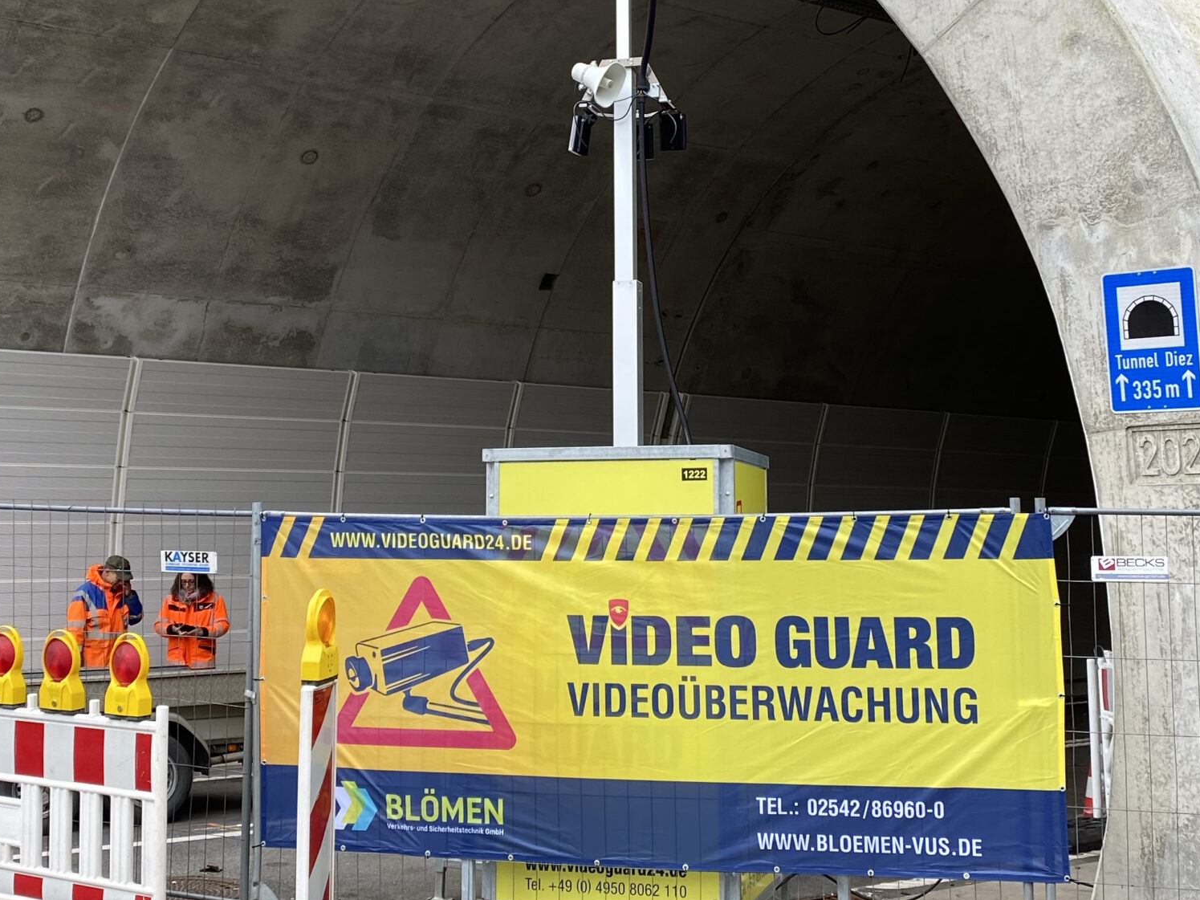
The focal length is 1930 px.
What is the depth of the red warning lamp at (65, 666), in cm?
825.8
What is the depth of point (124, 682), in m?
7.84
